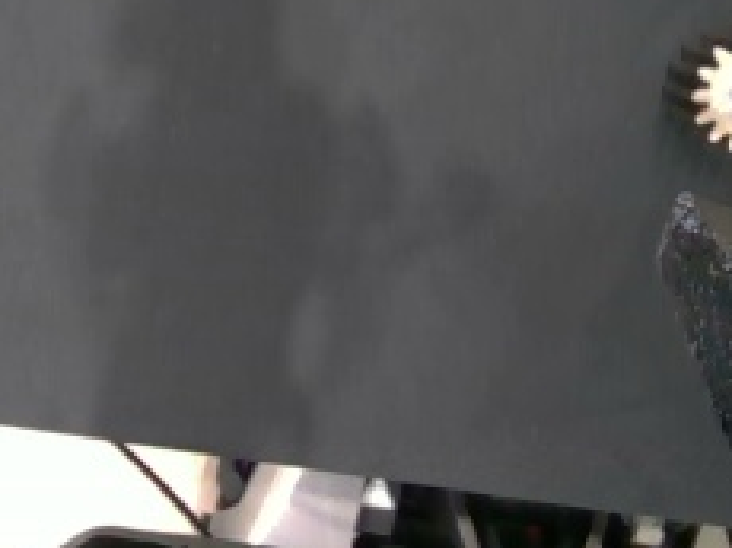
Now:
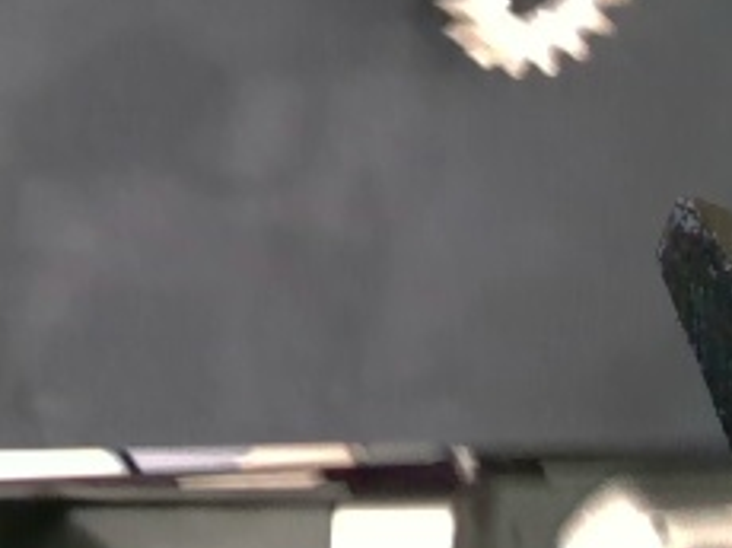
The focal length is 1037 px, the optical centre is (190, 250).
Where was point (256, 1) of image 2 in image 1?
[550, 94]
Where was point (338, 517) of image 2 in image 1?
out of view
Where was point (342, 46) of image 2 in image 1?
[605, 136]
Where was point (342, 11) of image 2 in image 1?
[608, 109]
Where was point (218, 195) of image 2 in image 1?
[496, 243]
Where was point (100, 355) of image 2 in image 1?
[378, 372]
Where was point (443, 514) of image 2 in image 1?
out of view
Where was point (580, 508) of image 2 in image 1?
out of view
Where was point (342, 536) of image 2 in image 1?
out of view
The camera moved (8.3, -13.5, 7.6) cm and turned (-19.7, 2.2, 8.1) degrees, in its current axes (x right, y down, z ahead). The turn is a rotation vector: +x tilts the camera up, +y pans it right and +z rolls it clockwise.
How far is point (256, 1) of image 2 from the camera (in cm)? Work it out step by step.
In image 1: (550, 94)
Lens distortion: small
Without the rotation = (550, 94) rotated by (19.7, -2.2, -8.1) degrees = (494, -357)
Disparity in y = -357 - 1 = -358 px
Pixels from centre = -357 - 250 = -607 px
Depth = (focal length × move down - pixels from centre × move ahead) / disparity = (1037 × (-13.5) - (-607) × 7.6) / (-358) = (-13999.5 - (-4613.2)) / (-358) = -9386.3 / (-358) = 26.2 cm
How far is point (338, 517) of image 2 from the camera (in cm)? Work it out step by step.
In image 1: out of view, so can't triangulate
Depth ≈ 43.6 cm
